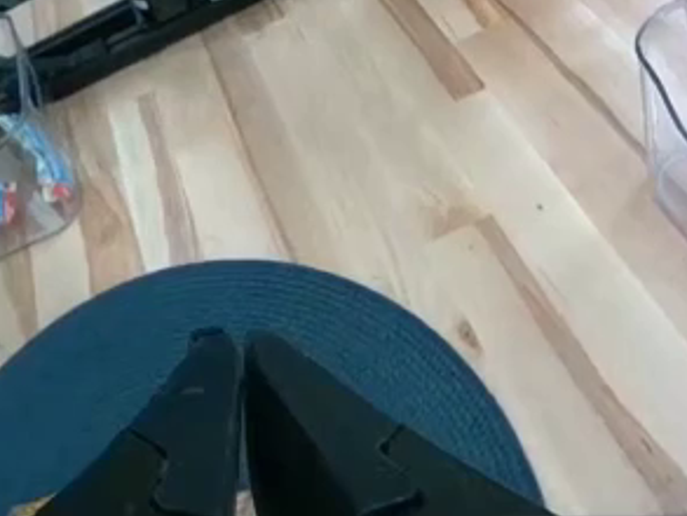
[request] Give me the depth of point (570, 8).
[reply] 0.564 m
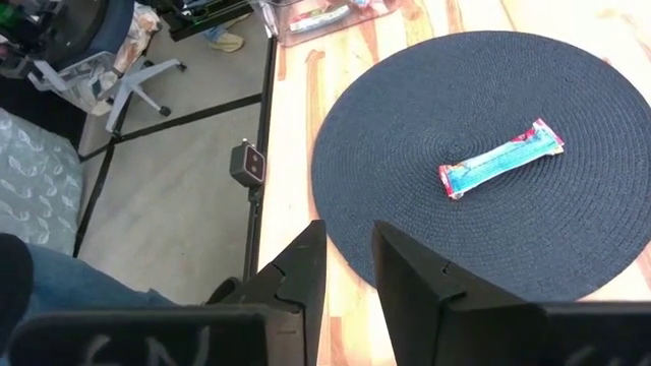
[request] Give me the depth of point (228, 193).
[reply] 1.604 m
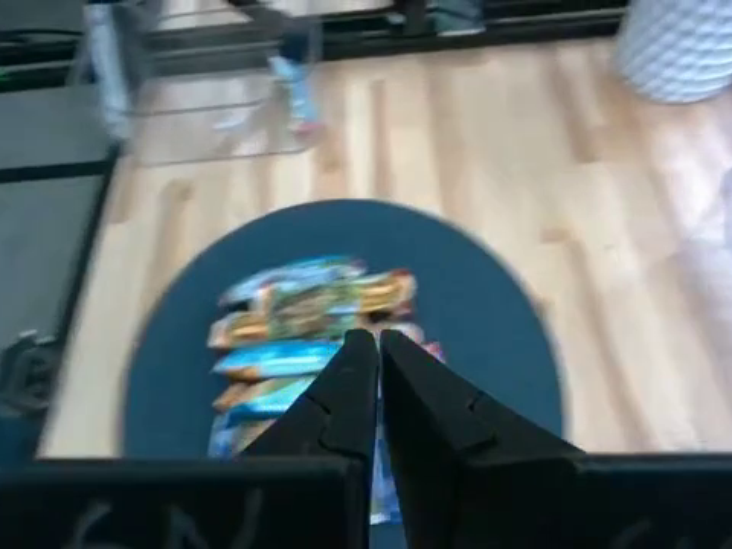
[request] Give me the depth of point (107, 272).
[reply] 0.500 m
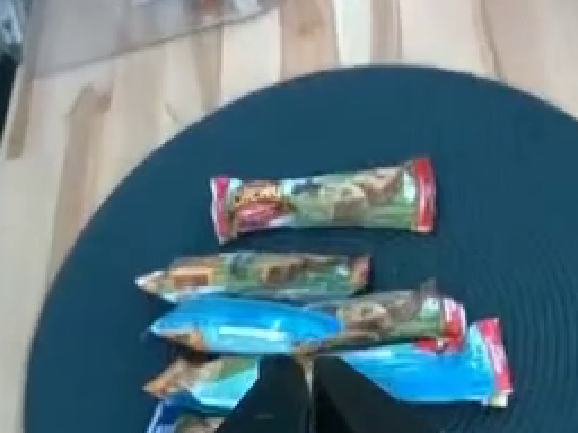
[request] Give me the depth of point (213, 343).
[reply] 0.392 m
